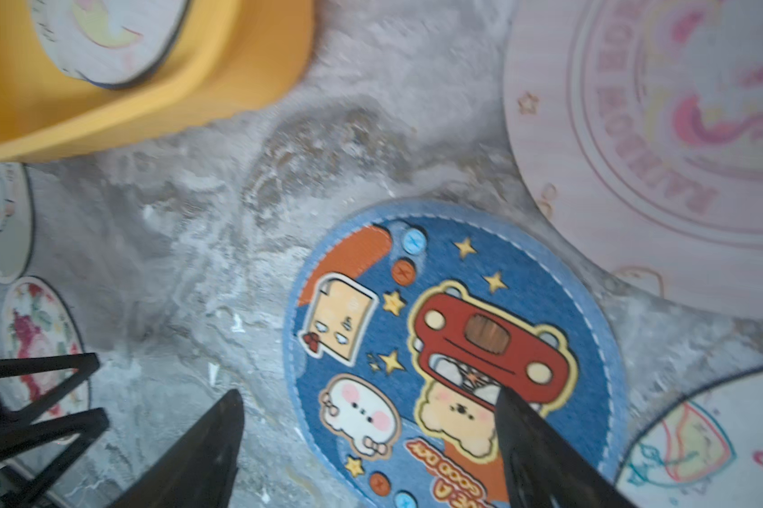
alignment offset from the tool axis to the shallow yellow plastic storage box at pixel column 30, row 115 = 32.7 centimeters left; 5.5 centimeters up
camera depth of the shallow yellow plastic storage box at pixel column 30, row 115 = 28.5 centimeters
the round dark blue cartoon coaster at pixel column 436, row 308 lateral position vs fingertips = 3.3 centimeters right
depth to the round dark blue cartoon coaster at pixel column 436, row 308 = 16.5 centimeters
